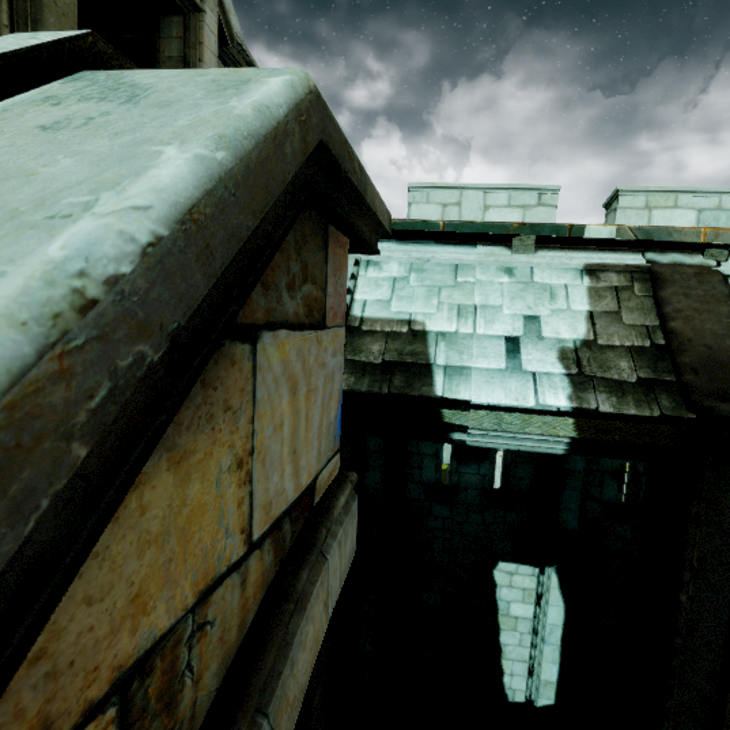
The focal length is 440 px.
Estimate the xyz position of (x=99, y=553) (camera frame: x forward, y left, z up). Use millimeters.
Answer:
(895, 523, -375)

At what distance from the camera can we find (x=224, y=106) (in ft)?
3.82

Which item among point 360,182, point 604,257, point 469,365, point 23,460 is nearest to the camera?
point 23,460

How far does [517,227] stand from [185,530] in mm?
4330

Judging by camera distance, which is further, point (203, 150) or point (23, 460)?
point (203, 150)

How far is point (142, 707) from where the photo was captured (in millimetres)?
1052

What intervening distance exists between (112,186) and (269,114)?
0.54 meters

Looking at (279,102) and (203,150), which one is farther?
(279,102)

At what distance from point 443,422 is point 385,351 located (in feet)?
2.82

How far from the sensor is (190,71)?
150cm

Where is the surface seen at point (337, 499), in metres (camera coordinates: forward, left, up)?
(2.42, 0.15, -0.75)

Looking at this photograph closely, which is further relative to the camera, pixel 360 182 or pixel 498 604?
pixel 498 604

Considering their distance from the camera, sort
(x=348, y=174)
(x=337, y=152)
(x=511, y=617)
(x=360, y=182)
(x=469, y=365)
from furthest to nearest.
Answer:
(x=511, y=617) > (x=469, y=365) > (x=360, y=182) > (x=348, y=174) > (x=337, y=152)

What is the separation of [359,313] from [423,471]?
4561 millimetres

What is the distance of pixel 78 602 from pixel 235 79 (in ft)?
4.71

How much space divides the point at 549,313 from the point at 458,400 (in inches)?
53.6

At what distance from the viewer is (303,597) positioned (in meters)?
1.88

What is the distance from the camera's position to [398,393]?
374cm

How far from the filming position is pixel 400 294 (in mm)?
4461

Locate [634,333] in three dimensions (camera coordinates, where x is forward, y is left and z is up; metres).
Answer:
(3.86, -2.49, 0.29)

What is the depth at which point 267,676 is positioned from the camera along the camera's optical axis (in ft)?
4.85

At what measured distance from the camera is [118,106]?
4.03 ft

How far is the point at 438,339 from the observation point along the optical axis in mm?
4087
